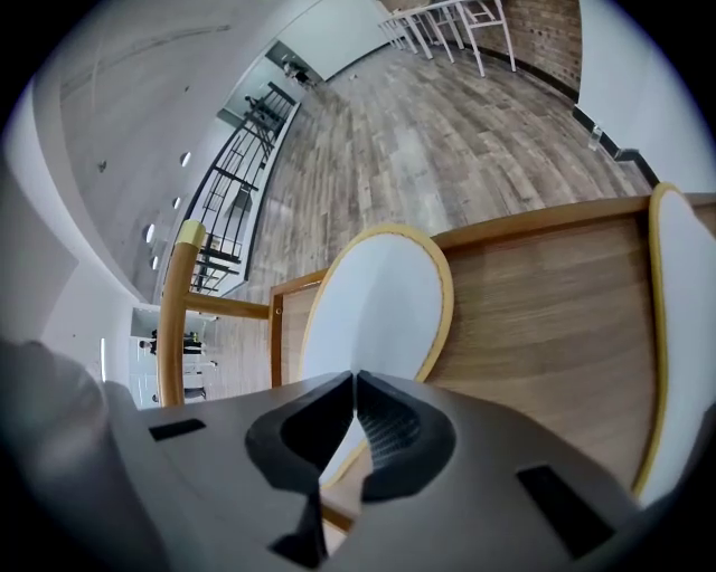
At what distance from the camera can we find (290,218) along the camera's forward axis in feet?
5.474

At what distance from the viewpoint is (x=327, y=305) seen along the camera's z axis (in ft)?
0.462

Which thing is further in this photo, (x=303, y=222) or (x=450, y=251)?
(x=303, y=222)

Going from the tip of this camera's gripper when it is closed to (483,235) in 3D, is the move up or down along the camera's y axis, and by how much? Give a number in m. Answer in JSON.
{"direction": "up", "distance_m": 0.088}

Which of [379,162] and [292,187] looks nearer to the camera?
[379,162]

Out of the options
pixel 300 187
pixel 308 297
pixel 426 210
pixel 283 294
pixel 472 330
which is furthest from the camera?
pixel 300 187

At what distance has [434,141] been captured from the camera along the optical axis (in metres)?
0.839

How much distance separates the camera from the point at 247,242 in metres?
2.157

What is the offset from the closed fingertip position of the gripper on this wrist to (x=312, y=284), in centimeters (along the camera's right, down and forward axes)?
(-3.9, -6.1, 7.3)

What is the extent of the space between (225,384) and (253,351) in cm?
148.7

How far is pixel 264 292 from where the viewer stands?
1.677m

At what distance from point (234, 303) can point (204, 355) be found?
4722 mm

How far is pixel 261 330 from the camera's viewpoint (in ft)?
5.244

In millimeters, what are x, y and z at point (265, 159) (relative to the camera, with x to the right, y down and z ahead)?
(-1960, -2901, 2896)

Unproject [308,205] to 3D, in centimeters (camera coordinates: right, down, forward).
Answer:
(-45.7, -84.0, 150.7)

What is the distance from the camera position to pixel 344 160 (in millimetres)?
1339

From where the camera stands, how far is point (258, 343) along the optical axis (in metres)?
1.595

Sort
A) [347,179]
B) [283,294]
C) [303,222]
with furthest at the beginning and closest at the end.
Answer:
[303,222] → [347,179] → [283,294]

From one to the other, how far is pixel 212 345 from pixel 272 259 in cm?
300.4

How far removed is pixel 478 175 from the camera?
2.183 ft

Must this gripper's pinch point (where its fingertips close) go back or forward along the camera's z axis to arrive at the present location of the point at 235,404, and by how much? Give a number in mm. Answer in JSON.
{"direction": "back", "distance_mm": 50}

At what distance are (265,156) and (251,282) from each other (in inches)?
119.82

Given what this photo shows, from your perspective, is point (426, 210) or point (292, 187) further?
point (292, 187)

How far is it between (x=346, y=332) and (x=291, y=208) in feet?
6.476

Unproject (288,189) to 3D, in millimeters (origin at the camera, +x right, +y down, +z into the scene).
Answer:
(-867, -1320, 1910)

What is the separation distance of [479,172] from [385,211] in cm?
57.3

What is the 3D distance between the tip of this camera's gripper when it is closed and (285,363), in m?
0.118
